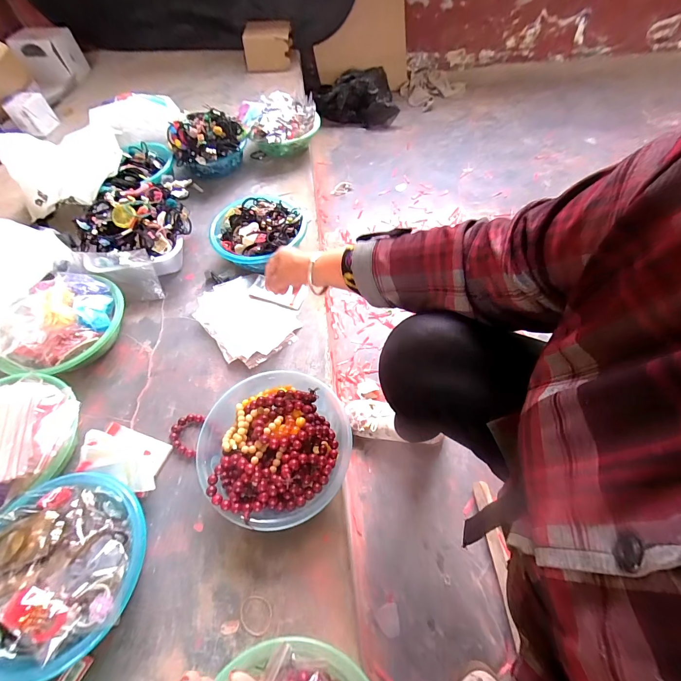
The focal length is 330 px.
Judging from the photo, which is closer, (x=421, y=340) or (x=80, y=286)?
(x=421, y=340)

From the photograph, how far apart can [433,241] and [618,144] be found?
1.666m

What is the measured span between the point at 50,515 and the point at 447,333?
1.896 ft

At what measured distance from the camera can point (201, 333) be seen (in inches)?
27.91

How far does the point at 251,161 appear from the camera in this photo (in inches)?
43.02

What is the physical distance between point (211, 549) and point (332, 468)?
22.0cm

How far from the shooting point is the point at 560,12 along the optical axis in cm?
166.3

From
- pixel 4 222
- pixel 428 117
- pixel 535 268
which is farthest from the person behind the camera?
pixel 428 117

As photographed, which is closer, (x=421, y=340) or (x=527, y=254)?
(x=527, y=254)

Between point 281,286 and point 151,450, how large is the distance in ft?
1.156

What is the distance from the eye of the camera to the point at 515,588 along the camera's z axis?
324 mm

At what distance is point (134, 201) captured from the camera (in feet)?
2.459

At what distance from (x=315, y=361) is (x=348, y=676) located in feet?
1.506

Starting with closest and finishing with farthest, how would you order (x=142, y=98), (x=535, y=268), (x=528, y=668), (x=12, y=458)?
(x=535, y=268) < (x=528, y=668) < (x=12, y=458) < (x=142, y=98)

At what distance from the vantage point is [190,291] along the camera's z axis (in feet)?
2.553

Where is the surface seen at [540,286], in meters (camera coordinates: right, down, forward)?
(0.160, -0.043, 0.264)

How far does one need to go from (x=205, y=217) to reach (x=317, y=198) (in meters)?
0.485

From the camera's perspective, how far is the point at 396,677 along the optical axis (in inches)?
22.21

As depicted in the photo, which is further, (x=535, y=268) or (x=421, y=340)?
(x=421, y=340)

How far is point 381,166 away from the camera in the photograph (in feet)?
4.548

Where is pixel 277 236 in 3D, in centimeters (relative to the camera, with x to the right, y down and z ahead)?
(-14.5, -23.8, 75.0)

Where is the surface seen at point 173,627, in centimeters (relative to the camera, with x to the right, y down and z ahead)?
(-23.0, 39.4, 45.3)

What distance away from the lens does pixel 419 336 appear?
37.8 centimetres
